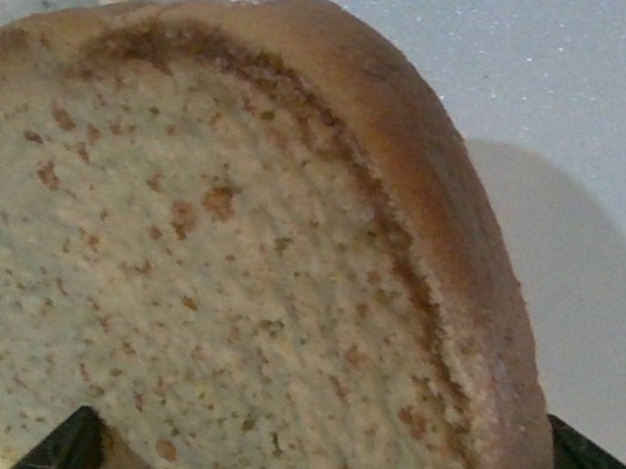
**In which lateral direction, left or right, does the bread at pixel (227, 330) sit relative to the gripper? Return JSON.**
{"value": "left"}

